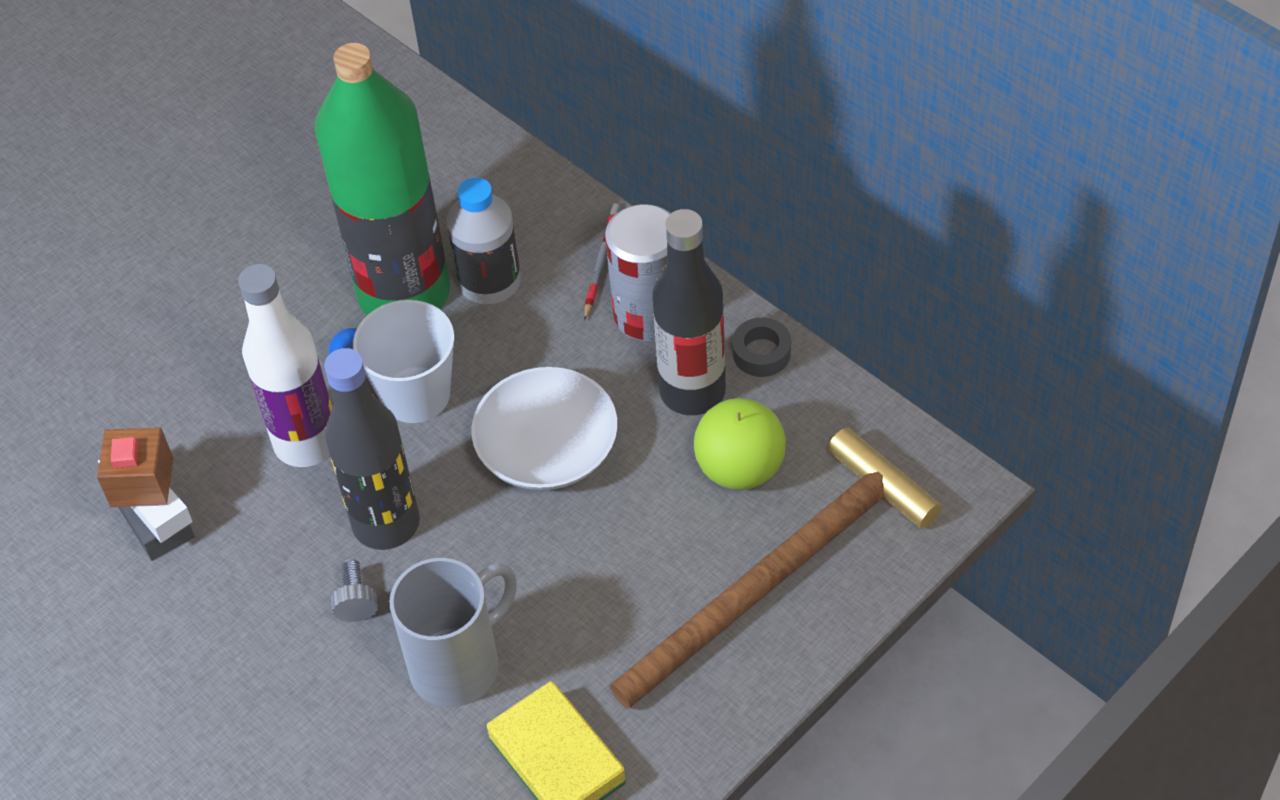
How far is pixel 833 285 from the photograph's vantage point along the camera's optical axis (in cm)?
263.0

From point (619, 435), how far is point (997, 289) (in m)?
0.589

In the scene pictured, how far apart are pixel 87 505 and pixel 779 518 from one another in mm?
609

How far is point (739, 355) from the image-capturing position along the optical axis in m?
1.998

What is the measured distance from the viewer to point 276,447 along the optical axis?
1965 millimetres

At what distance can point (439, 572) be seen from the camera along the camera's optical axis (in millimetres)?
1793

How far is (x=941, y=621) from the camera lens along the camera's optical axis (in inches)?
113.35

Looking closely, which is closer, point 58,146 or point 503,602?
point 503,602

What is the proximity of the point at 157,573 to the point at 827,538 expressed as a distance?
1.890ft

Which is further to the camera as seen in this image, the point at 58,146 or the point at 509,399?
the point at 58,146

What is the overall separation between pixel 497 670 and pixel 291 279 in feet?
1.551

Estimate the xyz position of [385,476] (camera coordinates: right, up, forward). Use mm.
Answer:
(-210, -63, 1836)

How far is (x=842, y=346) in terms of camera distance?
2.708 m

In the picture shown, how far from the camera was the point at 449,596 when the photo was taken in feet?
5.984

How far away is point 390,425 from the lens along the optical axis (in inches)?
71.39

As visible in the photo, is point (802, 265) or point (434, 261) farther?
point (802, 265)

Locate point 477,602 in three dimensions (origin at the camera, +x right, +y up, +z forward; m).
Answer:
(-0.132, -0.164, 1.808)

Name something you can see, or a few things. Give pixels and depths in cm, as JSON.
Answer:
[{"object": "bowl", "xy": [544, 428], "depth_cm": 198.1}, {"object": "cube", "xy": [140, 477], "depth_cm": 185.7}]
